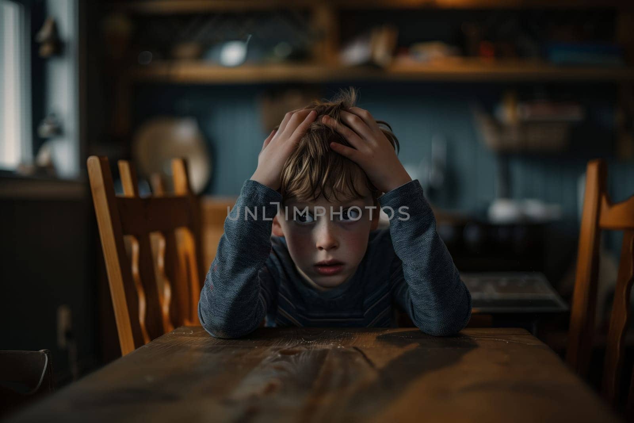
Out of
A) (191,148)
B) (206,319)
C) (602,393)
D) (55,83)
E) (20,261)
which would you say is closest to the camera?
(206,319)

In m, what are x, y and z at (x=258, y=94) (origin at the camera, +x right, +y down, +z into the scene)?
(-0.34, -0.68, 3.14)

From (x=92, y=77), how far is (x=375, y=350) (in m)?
2.71

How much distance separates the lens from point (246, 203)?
0.79 meters

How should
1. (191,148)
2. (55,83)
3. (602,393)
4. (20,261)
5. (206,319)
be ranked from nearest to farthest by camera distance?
(206,319) → (602,393) → (20,261) → (55,83) → (191,148)

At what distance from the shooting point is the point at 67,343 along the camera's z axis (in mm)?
2404

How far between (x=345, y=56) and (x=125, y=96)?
1.27 meters

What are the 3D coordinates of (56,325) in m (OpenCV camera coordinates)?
(-1.17, 0.51, 2.40)

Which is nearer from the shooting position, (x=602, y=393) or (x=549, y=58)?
(x=602, y=393)

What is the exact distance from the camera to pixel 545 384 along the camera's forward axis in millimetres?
511

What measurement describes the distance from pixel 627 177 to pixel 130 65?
2.85m

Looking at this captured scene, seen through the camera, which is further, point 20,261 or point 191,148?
point 191,148

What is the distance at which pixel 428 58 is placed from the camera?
9.30ft

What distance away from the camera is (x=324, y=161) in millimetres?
833

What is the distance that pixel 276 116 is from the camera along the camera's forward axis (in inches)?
120

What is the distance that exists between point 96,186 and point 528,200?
8.93 ft

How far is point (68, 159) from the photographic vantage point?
2598mm

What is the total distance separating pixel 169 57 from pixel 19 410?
282cm

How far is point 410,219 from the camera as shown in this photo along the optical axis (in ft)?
2.55

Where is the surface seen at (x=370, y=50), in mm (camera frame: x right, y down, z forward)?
(278, -840, 2799)

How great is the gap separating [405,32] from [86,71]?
177 cm

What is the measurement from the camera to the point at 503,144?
9.78ft

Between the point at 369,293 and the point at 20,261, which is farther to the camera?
the point at 20,261
